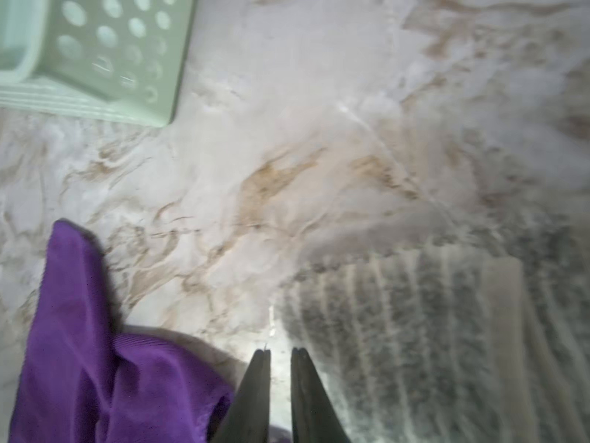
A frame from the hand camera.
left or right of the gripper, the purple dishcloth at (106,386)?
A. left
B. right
A
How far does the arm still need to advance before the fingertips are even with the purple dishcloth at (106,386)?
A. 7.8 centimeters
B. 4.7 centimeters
B
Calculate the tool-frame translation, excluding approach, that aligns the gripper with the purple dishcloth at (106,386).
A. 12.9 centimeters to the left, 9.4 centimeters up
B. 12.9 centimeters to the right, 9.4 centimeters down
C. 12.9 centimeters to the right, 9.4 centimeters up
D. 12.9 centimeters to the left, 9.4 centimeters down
D
